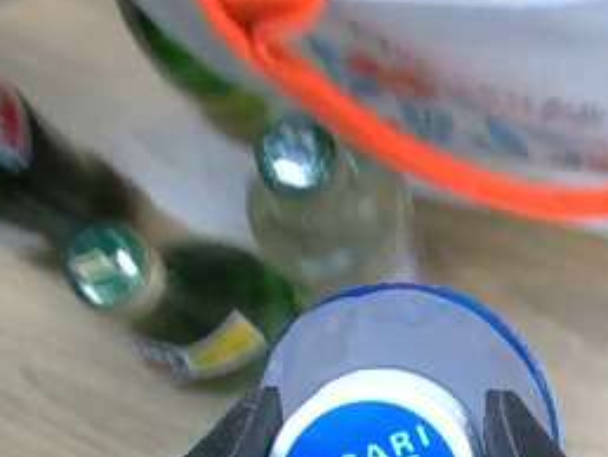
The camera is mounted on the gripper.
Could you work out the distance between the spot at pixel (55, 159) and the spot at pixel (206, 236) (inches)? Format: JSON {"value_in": 4.1}
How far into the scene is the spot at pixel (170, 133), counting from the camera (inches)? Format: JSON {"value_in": 20.0}
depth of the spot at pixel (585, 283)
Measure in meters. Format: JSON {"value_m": 0.446}
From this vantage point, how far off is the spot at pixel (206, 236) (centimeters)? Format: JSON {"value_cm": 49.0}
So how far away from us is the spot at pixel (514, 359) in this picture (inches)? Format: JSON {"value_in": 6.4}
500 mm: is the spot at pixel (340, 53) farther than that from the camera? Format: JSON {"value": false}
